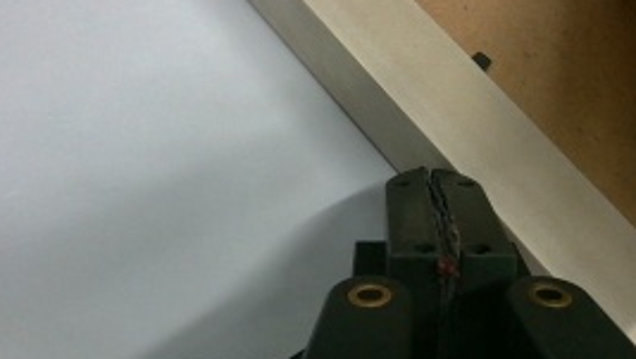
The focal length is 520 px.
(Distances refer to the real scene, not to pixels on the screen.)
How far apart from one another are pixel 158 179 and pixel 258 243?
27 mm

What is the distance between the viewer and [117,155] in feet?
0.40

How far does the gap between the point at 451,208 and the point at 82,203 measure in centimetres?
7.8

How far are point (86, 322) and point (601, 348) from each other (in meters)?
0.09

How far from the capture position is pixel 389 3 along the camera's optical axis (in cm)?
13.4

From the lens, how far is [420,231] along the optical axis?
0.08 meters

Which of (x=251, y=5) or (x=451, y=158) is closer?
(x=451, y=158)

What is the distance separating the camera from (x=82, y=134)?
123 millimetres

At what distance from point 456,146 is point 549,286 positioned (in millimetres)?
45

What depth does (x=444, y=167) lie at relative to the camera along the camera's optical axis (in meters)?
0.11

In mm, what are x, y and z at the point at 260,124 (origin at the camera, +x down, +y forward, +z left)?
(-13, 130, 13)

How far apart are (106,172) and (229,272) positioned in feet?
0.12

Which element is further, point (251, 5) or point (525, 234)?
point (251, 5)

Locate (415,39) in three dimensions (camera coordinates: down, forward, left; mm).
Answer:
(-35, 128, -25)

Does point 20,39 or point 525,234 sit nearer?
point 525,234

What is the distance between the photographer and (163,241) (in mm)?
112

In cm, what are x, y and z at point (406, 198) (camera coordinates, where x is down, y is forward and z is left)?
(0.4, 9.4, -1.6)

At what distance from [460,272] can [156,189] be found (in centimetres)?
7.2

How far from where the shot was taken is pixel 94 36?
0.440ft

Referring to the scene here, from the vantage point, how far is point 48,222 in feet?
0.37

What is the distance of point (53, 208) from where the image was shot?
0.376ft
